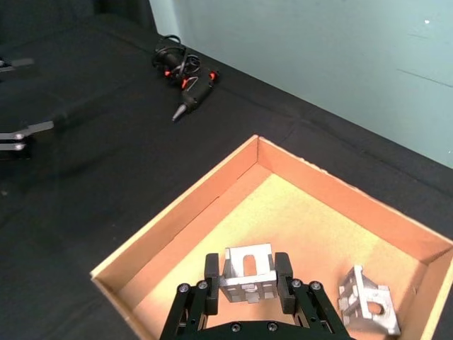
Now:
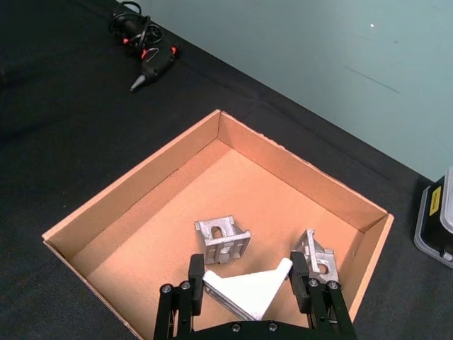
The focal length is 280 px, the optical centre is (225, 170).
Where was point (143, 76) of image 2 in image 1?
[184, 106]
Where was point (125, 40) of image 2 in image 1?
[167, 73]
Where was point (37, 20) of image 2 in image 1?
[93, 63]
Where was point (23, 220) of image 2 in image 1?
[79, 252]
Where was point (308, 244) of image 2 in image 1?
[356, 279]
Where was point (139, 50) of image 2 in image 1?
[180, 80]
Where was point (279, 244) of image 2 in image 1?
[325, 277]
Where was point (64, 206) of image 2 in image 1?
[113, 238]
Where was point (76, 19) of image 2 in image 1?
[125, 57]
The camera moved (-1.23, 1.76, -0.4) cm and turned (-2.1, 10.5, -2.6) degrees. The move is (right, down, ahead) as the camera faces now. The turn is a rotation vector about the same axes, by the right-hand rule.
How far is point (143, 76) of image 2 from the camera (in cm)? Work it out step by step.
Same point in image 1: (184, 106)
Lens distortion: small
Corrected for the turn = (184, 106) rotated by (2.1, -10.5, 2.6) degrees = (132, 89)
Parallax in y = 89 - 76 = 13 px
Pixels from centre = 89 - 170 = -81 px
Depth = (focal length · move down - pixels from centre · move ahead) / parallax = (280 · 1.76 - (-81) · (-0.4)) / 13 = (492.8 - 32.4) / 13 = 460.4 / 13 = 35.4 cm
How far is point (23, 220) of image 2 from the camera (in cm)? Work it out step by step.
Same point in image 1: (79, 252)
Lens distortion: small
Corrected for the turn = (79, 252) rotated by (2.1, -10.5, 2.6) degrees = (4, 242)
Parallax in y = 242 - 220 = 22 px
Pixels from centre = 242 - 170 = 72 px
Depth = (focal length · move down - pixels from centre · move ahead) / parallax = (280 · 1.76 - 72 · (-0.4)) / 22 = (492.8 - (-28.8)) / 22 = 521.6 / 22 = 23.7 cm
